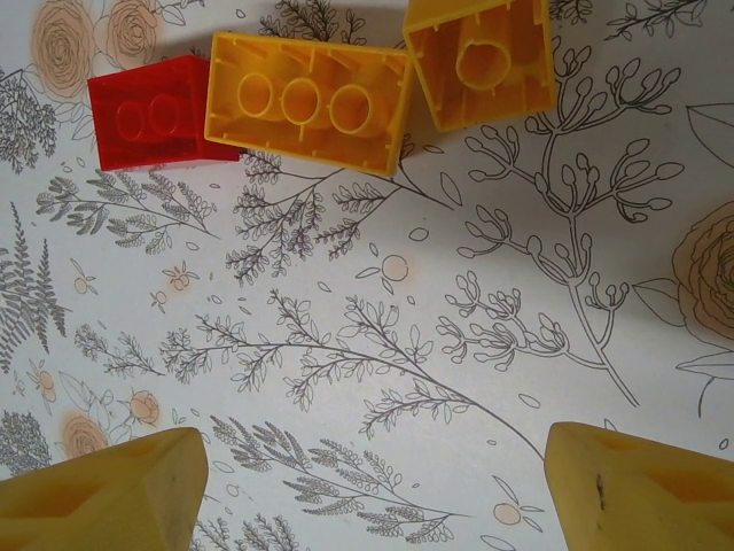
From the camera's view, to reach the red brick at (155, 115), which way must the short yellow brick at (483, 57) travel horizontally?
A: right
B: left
B
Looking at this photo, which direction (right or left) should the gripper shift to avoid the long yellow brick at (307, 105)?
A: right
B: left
A
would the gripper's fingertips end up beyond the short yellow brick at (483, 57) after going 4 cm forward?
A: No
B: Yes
A
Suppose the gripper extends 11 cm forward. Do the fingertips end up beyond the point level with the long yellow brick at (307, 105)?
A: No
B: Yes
B
